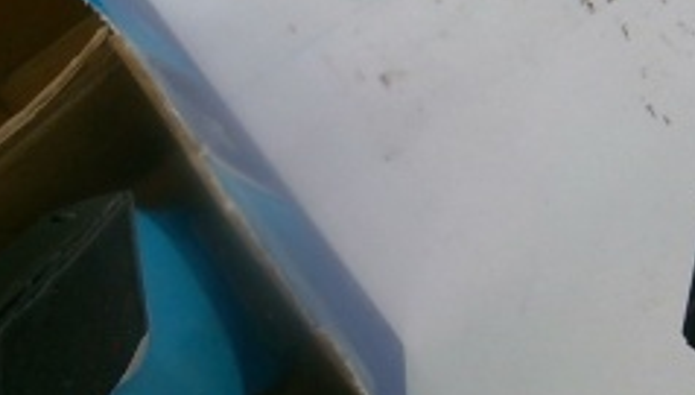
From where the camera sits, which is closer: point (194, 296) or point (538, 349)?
point (194, 296)

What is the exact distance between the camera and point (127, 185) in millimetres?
326

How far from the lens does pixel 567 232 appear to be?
339 millimetres

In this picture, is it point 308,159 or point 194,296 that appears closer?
point 194,296

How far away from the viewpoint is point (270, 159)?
346 mm

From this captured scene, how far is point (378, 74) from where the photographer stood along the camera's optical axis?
34.4cm

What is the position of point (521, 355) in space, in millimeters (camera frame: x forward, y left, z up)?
(339, -93, -84)

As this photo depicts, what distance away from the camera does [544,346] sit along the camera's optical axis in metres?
0.34

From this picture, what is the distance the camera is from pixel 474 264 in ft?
1.12

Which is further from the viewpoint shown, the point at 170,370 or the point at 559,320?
the point at 559,320

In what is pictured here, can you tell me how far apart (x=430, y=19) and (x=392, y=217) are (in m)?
0.11

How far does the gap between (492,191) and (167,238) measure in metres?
0.20

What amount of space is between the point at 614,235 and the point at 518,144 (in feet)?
0.23

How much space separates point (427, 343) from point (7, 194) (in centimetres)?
21.8

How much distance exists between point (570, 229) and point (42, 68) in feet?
0.98

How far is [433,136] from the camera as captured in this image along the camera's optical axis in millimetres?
343

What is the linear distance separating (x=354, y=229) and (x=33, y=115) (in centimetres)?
19.1

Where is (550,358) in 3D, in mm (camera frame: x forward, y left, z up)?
(339, -108, -85)

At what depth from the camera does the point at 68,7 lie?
325mm

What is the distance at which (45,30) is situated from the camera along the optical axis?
329 mm

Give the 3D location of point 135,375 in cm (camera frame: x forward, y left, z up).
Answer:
(17.0, 5.7, -4.8)
